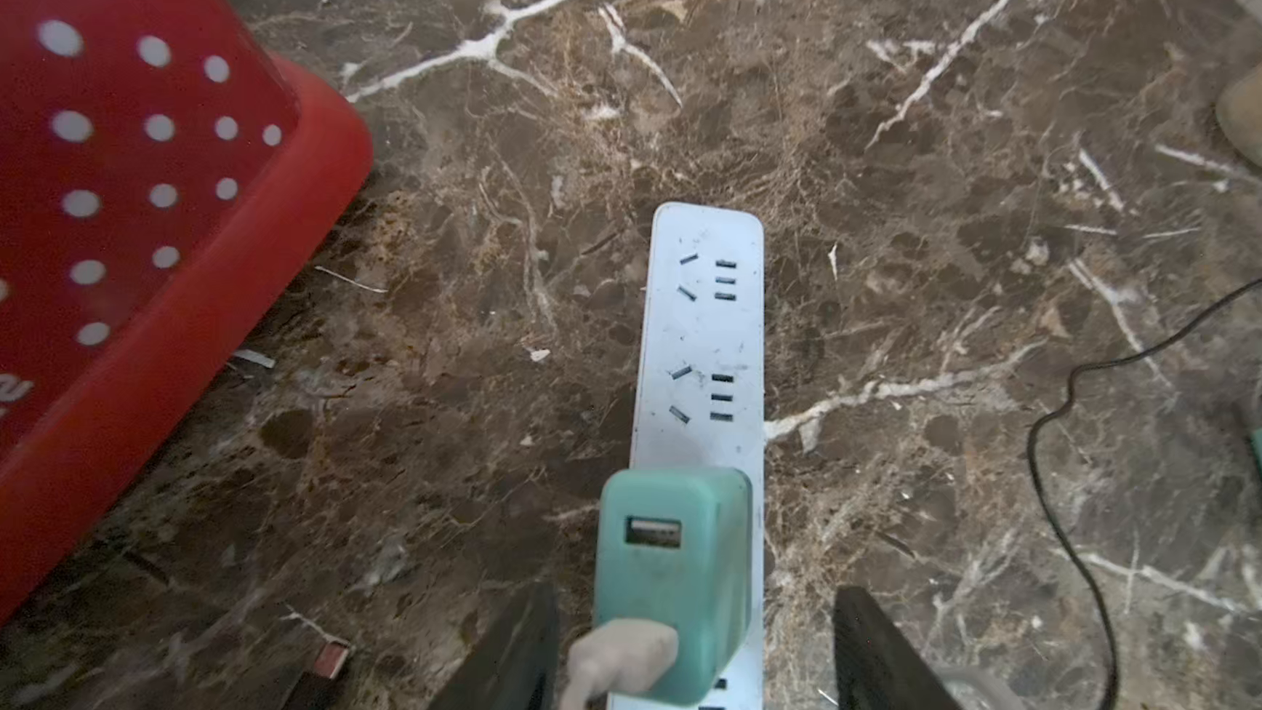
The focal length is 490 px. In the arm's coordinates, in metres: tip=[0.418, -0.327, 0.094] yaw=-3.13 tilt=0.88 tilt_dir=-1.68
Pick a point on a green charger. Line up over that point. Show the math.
Green charger: pixel (673, 579)
Where the gripper would land: (691, 611)
Error right in the picture ≈ -0.004 m
Error up in the picture ≈ 0.005 m
Picture right, in the arm's axes = (cos(yaw), sin(yaw)) = (cos(-3.13), sin(-3.13)) = (-1.000, -0.012)
Picture up, in the arm's axes = (-sin(yaw), cos(yaw)) = (0.012, -1.000)
Move = error right × picture right + error up × picture up = -0.004 × (-1.000, -0.012) + 0.005 × (0.012, -1.000) = (0.004, -0.005) m
Target = tip + move = (0.418, -0.327) + (0.004, -0.005) = (0.422, -0.332) m
Length of the move = √(0.004² + (-0.005)²) = 0.006 m
Already lined up (within 0.02 m)? 0.006 < 0.02, so yes
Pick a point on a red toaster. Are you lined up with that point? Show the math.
Red toaster: pixel (135, 200)
Where the gripper would land: (691, 611)
Error right in the picture ≈ -0.142 m
Error up in the picture ≈ 0.089 m
Picture right, in the arm's axes = (cos(yaw), sin(yaw)) = (cos(-3.13), sin(-3.13)) = (-1.000, -0.012)
Picture up, in the arm's axes = (-sin(yaw), cos(yaw)) = (0.012, -1.000)
Move = error right × picture right + error up × picture up = -0.142 × (-1.000, -0.012) + 0.089 × (0.012, -1.000) = (0.143, -0.087) m
Target = tip + move = (0.418, -0.327) + (0.143, -0.087) = (0.561, -0.414) m
Length of the move = √(0.143² + (-0.087)²) = 0.167 m
Lined up (within 0.02 m)? 0.167 ≥ 0.02, so no
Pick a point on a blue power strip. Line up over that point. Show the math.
Blue power strip: pixel (698, 322)
Where the gripper would land: (691, 611)
Error right in the picture ≈ 0.010 m
Error up in the picture ≈ 0.081 m
Picture right, in the arm's axes = (cos(yaw), sin(yaw)) = (cos(-3.13), sin(-3.13)) = (-1.000, -0.012)
Picture up, in the arm's axes = (-sin(yaw), cos(yaw)) = (0.012, -1.000)
Move = error right × picture right + error up × picture up = 0.010 × (-1.000, -0.012) + 0.081 × (0.012, -1.000) = (-0.009, -0.081) m
Target = tip + move = (0.418, -0.327) + (-0.009, -0.081) = (0.409, -0.408) m
Length of the move = √((-0.009)² + (-0.081)²) = 0.081 m
Already lined up (within 0.02 m)? 0.081 ≥ 0.02, so no
